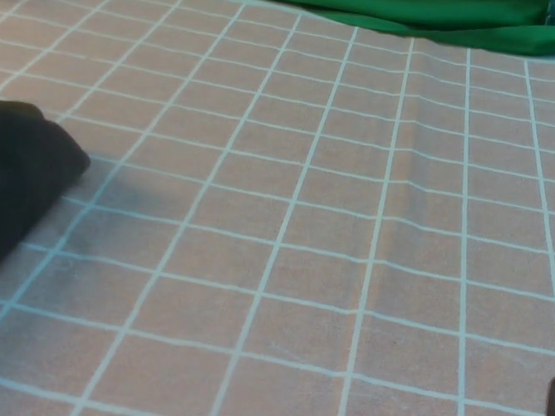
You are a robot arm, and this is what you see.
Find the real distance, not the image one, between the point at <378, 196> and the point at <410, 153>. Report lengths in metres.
Around 0.058 metres.

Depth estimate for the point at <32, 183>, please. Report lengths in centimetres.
Roughly 37.2 centimetres.

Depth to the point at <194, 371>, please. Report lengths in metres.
Maybe 0.309 metres.

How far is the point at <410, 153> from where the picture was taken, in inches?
Estimated at 18.6 inches.

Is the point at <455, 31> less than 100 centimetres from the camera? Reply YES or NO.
YES.

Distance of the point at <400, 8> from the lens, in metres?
It's 0.638 metres away.

